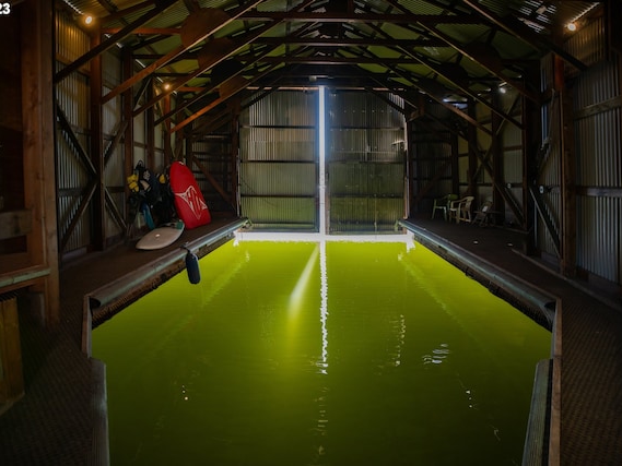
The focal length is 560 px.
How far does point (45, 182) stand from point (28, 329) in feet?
3.83

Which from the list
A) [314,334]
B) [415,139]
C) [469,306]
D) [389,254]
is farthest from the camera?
[415,139]

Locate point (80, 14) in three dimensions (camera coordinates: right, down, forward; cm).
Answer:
(-320, -303, 771)

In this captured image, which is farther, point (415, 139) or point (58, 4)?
point (415, 139)

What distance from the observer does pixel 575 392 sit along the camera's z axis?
3.21 metres

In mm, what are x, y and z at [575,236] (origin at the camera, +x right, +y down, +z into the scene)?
(3082, 38, 6480)

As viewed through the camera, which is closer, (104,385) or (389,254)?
(104,385)

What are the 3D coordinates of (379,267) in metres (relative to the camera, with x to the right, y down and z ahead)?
(1.20, 0.61, 9.68)

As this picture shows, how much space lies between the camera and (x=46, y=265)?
4.46 m

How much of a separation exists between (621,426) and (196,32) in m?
6.92

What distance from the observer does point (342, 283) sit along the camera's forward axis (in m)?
8.20

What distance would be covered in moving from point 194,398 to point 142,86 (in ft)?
28.0

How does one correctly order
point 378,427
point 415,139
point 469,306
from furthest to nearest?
point 415,139 > point 469,306 > point 378,427

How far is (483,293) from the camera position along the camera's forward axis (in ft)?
24.7

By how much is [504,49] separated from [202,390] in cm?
797

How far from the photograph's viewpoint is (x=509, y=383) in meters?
4.15

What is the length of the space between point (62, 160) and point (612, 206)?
262 inches

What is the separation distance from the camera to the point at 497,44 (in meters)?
9.26

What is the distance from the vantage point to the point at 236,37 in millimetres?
11655

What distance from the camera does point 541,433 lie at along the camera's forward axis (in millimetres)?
2802

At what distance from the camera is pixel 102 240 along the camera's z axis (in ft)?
27.4

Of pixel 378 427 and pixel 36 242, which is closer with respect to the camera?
pixel 378 427

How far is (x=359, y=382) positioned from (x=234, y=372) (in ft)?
3.26
